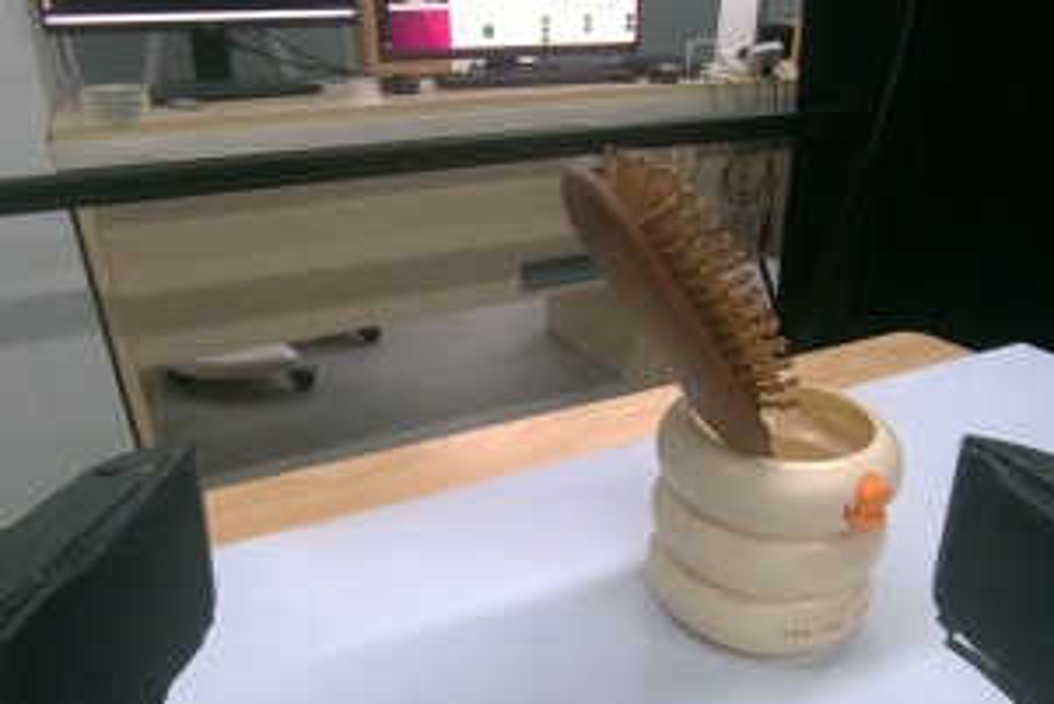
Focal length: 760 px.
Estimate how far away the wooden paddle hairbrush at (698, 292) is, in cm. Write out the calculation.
Actual span ~ 4.1 cm
Endpoints: (642, 330), (741, 264)
Apparent span = sqrt((741 - 642)**2 + (330 - 264)**2) = 119 px
Distance = focal length * actual span / apparent span = 760 * 4.1 / 119 = 26.2 cm
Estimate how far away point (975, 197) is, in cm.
146.3
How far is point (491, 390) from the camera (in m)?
1.97
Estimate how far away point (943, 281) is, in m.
1.53
